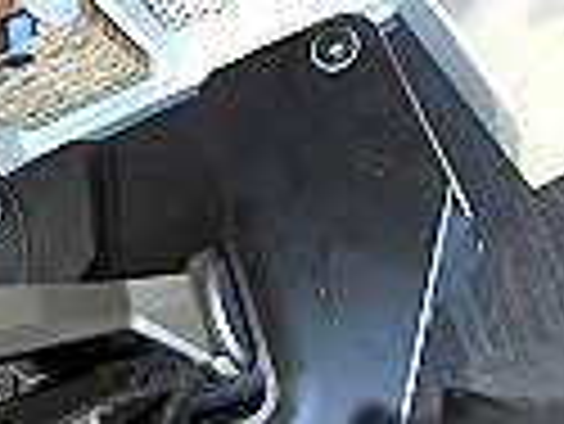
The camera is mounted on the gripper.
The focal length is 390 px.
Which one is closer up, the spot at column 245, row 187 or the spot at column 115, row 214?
The spot at column 245, row 187 is nearer.
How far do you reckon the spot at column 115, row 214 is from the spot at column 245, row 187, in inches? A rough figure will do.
That's roughly 8 inches.
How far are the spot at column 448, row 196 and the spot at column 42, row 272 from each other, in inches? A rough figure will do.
~20 inches
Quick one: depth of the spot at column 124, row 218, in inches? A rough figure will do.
Close to 21 inches.
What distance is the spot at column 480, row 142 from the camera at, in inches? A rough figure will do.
Maybe 27 inches.
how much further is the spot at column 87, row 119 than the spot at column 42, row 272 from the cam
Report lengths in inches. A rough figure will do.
Depth difference is 11 inches.
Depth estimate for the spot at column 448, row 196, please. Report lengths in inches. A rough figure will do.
It's 16 inches away.
